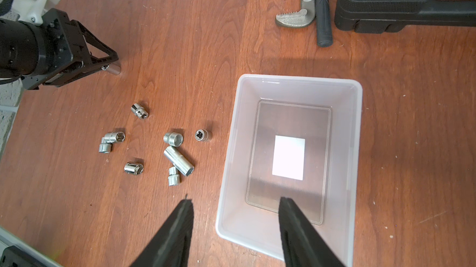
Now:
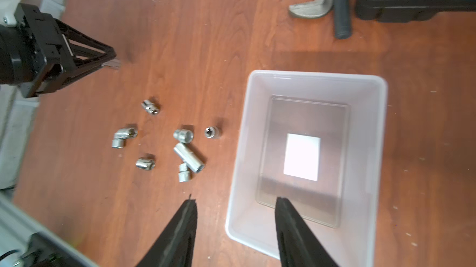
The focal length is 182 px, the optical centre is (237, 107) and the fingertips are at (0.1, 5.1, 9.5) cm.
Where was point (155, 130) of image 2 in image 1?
[144, 134]
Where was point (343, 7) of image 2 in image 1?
[324, 18]
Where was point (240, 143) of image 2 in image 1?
[229, 146]
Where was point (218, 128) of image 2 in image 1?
[208, 131]
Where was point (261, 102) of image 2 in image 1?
[250, 105]
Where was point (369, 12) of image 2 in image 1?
[347, 23]
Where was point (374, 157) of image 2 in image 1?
[353, 156]
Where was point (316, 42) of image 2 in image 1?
[301, 49]
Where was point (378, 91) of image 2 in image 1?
[356, 94]
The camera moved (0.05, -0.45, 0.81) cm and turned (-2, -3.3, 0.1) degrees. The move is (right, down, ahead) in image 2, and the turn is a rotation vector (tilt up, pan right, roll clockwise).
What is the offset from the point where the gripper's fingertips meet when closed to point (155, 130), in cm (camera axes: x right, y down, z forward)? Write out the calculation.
Same point in image 1: (144, 134)
Lens distortion: small
Without the rotation = (144, 134) rotated by (2, 3.3, -0.1) degrees = (157, 127)
Parallax in y = 127 - 130 = -3 px, too small to triangulate
Depth by eye ≈ 30.9 cm
Right of the camera ≈ -14.0 cm
Down from the camera ≈ 3.6 cm
Offset = (right, down, depth) - fingertips = (-14.0, 3.6, 30.9) - (0.1, 5.1, 9.5) = (-14.1, -1.5, 21.4) cm
Between the fingers? no
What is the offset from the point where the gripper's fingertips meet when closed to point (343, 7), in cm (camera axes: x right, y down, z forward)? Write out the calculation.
Same point in image 1: (324, 18)
Lens distortion: small
Without the rotation = (324, 18) rotated by (2, 3.3, -0.1) degrees = (339, 7)
Parallax in x = 339 - 343 = -4 px, too small to triangulate
Depth by eye ≈ 21.5 cm
Right of the camera ≈ 12.5 cm
Down from the camera ≈ -11.0 cm
Offset = (right, down, depth) - fingertips = (12.5, -11.0, 21.5) - (0.1, 5.1, 9.5) = (12.4, -16.1, 12.0) cm
Between the fingers? no
